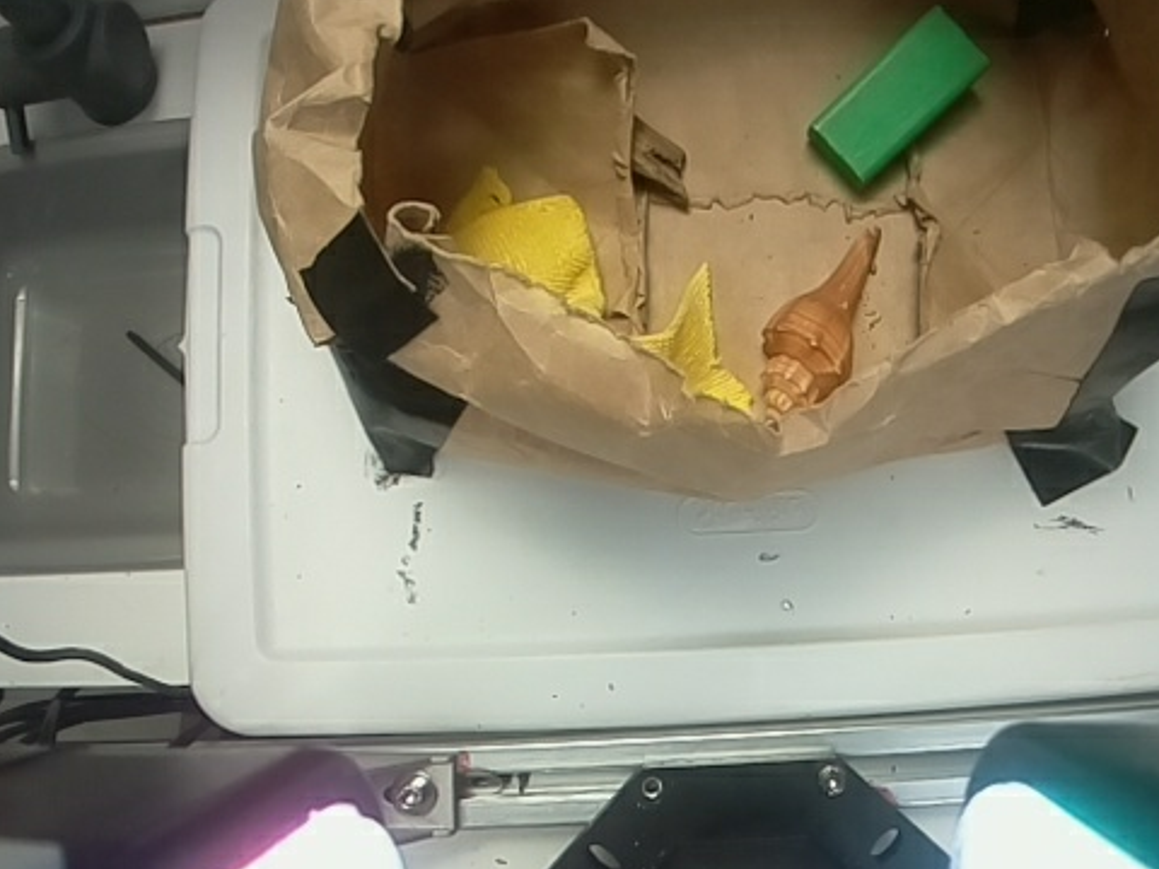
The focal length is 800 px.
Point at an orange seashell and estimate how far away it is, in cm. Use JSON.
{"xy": [814, 324], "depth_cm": 26.8}
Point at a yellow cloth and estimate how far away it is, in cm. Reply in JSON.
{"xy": [537, 240], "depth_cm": 27.4}
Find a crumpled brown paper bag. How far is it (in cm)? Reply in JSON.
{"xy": [708, 423], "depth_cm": 15.6}
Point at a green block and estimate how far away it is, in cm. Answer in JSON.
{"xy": [899, 92], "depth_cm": 28.3}
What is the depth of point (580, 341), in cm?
16.3
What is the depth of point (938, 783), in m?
0.28
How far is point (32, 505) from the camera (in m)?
0.36
